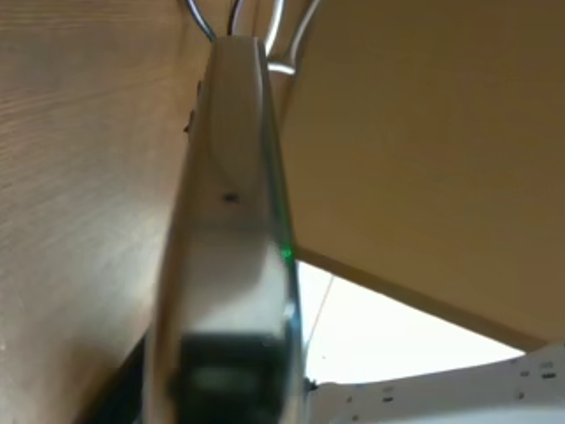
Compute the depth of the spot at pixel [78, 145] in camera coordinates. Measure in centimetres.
24.8 cm
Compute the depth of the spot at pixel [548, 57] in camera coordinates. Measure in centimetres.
78.3 cm
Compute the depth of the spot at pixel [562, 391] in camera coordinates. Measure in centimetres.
36.4 cm
